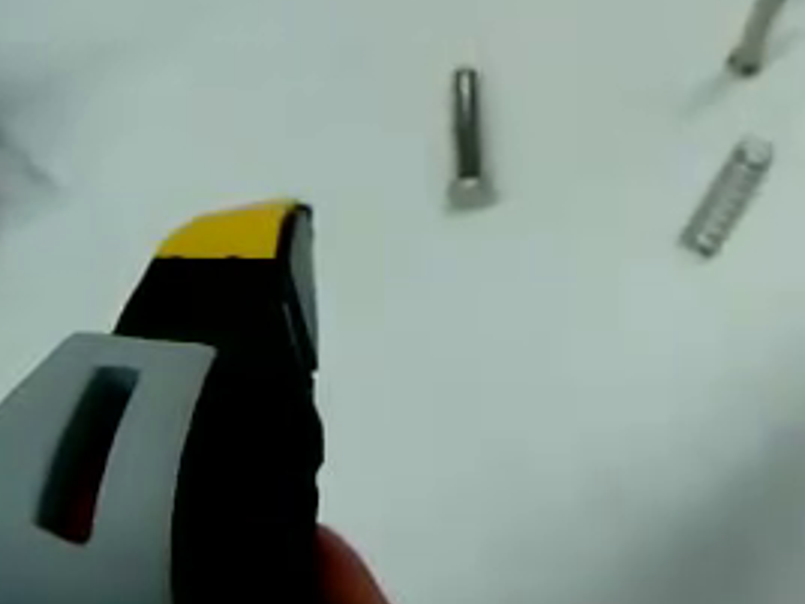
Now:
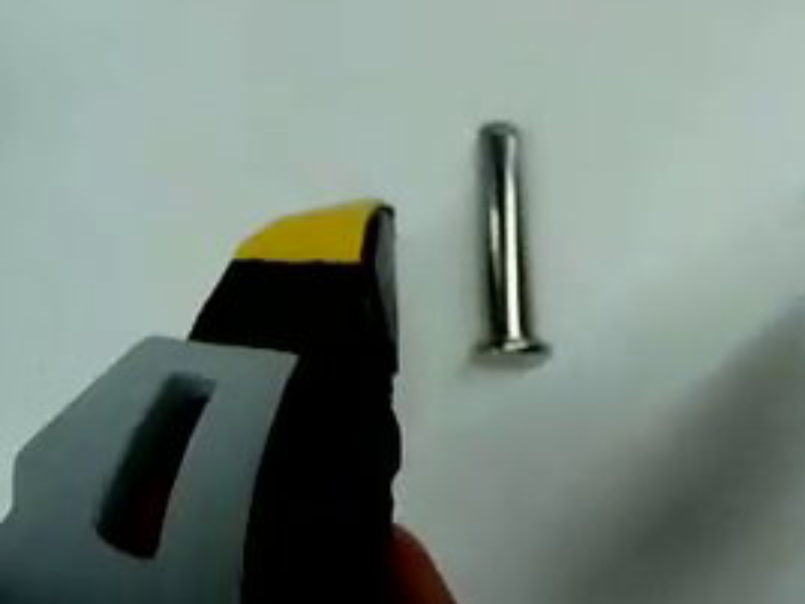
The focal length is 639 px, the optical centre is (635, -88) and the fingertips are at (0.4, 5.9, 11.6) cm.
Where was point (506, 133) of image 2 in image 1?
[472, 75]
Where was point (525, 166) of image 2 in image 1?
[481, 94]
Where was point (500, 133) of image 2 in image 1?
[468, 75]
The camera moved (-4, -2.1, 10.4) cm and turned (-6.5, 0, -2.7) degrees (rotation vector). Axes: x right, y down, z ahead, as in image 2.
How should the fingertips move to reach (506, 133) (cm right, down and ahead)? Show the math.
In image 1: (472, 75)
Lens distortion: small
Corrected for the turn = (472, 75) rotated by (6.5, 0, 2.7) degrees = (470, -8)
Parallax in y = -8 - 133 = -141 px
Pixels from centre = -8 - (-88) = 80 px
Depth = (focal length × move down - pixels from centre × move ahead) / parallax = (639 × (-2.1) - 80 × 10.4) / (-141) = (-1341.9 - 832) / (-141) = -2173.9 / (-141) = 15.4 cm
Right of the camera ≈ -3.3 cm
Down from the camera ≈ 5.6 cm
From the fingertips = (right, down, depth) - fingertips = (-3.3, 5.6, 15.4) - (0.4, 5.9, 11.6) = (-3.7, -0.3, 3.8) cm
Between the fingers? no
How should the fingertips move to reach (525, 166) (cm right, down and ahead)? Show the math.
In image 1: (481, 94)
Lens distortion: large, but it has little effect on this depth
Corrected for the turn = (481, 94) rotated by (6.5, 0, 2.7) degrees = (478, 11)
Parallax in y = 11 - 166 = -155 px
Pixels from centre = 11 - (-88) = 99 px
Depth = (focal length × move down - pixels from centre × move ahead) / parallax = (639 × (-2.1) - 99 × 10.4) / (-155) = (-1341.9 - 1029.6) / (-155) = -2371.5 / (-155) = 15.3 cm
Right of the camera ≈ -2.8 cm
Down from the camera ≈ 6.5 cm
From the fingertips = (right, down, depth) - fingertips = (-2.8, 6.5, 15.3) - (0.4, 5.9, 11.6) = (-3.2, 0.6, 3.7) cm
Between the fingers? no
